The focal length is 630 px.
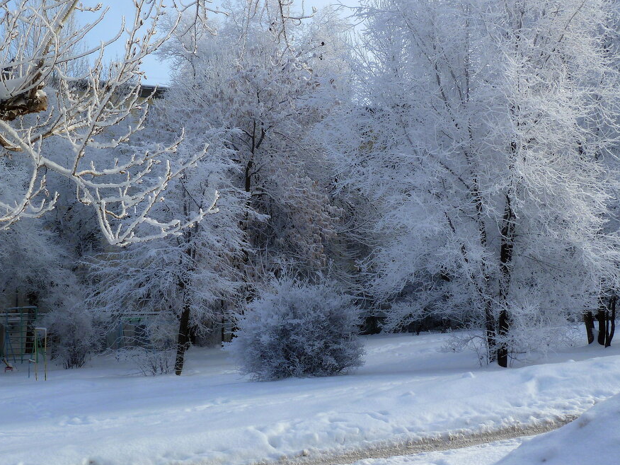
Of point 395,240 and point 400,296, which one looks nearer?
point 395,240

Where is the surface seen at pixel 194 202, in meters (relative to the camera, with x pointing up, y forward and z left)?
(0.77, 16.06, 2.92)

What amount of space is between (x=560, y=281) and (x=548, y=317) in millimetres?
744

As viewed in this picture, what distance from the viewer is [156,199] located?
469 centimetres

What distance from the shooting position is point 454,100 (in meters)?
11.9

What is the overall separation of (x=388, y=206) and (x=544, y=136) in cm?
317

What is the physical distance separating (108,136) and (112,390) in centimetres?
1367

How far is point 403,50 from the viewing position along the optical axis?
1246cm

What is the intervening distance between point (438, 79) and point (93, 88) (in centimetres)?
888

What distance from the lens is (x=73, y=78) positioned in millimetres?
4533

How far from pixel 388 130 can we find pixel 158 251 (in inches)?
261

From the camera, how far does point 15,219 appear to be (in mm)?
4940

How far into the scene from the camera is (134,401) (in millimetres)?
9872

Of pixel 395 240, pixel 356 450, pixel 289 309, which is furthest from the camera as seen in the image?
pixel 395 240

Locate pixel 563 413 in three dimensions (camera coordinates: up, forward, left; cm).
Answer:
(-209, 722, -291)

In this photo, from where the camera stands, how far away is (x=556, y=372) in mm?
8698

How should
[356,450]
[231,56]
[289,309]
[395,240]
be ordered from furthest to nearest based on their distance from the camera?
[231,56] > [395,240] > [289,309] > [356,450]

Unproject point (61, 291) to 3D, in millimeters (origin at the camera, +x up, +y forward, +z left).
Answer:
(-1877, 20218, 7869)

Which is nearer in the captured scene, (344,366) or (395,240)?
(344,366)

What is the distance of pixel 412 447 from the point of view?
21.2 ft

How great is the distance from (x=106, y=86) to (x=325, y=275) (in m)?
16.5

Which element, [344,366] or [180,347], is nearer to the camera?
[344,366]

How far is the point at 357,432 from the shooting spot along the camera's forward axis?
6799 millimetres
